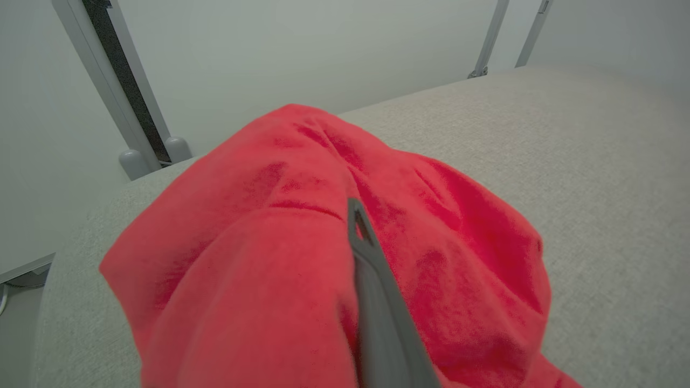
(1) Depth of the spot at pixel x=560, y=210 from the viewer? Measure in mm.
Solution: about 215 mm
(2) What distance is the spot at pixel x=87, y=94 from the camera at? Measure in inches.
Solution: about 15.4 in
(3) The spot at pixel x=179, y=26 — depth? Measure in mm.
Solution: about 412 mm
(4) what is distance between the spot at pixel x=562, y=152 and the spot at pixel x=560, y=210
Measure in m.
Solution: about 0.107 m
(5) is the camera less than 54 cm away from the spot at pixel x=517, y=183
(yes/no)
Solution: yes
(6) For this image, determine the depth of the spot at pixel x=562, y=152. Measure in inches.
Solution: about 11.1 in
